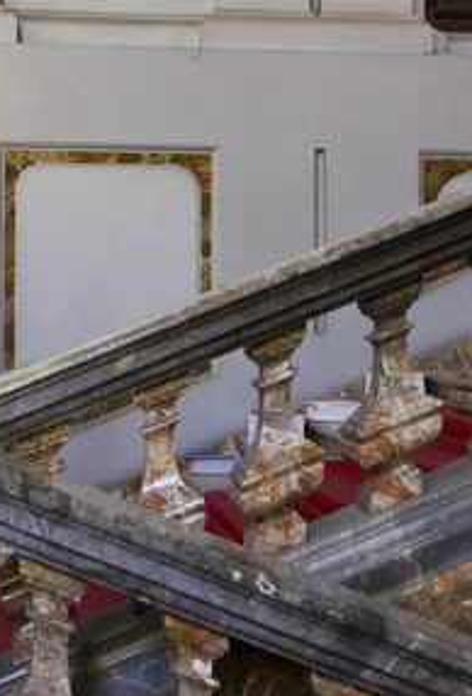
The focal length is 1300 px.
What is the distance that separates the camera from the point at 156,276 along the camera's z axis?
539cm

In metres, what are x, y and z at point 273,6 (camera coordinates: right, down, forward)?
(0.17, -1.46, 5.46)

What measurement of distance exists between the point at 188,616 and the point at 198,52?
3463 mm

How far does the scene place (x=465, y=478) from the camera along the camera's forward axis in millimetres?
2705

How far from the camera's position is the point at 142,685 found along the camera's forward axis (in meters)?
2.61

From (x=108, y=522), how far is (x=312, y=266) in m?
0.64

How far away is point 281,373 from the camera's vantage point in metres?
2.64

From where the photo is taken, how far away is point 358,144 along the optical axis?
5462 mm

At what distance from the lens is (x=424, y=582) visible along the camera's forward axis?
2620 mm

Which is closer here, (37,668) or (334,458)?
(37,668)

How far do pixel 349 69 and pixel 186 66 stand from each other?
69cm

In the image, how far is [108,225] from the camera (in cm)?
535

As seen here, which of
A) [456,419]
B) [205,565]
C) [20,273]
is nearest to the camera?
[205,565]

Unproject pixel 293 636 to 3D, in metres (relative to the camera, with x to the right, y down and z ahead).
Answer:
(0.10, 0.50, 2.36)

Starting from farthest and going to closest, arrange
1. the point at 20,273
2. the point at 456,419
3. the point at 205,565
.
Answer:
1. the point at 20,273
2. the point at 456,419
3. the point at 205,565

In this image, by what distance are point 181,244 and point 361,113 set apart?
3.09 ft

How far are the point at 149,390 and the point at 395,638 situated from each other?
2.19 ft

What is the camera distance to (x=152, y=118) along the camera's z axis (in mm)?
5334

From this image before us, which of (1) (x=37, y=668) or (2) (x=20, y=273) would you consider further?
(2) (x=20, y=273)

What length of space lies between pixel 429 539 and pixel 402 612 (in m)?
0.22

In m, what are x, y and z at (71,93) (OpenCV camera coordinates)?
(-0.68, -1.05, 5.27)

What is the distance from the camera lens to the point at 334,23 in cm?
550

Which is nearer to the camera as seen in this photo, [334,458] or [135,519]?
[135,519]
